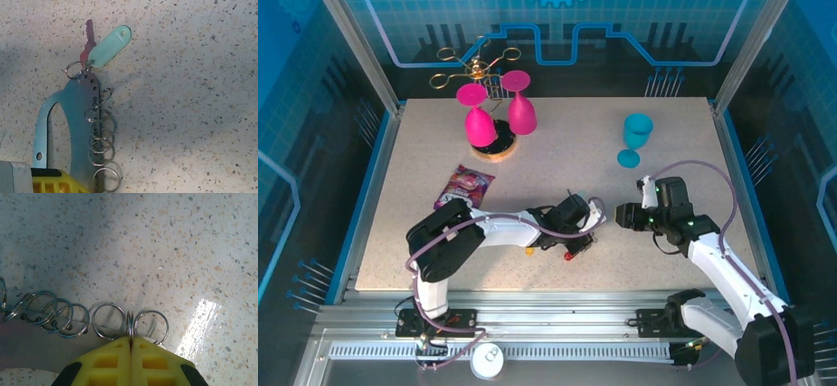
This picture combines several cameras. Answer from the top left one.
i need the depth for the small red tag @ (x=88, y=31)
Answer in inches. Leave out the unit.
10.5

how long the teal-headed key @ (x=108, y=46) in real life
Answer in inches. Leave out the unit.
2.1

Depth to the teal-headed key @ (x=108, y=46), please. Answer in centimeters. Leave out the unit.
25.3

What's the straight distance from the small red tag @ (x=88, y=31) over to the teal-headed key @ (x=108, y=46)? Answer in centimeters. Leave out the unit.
3.3

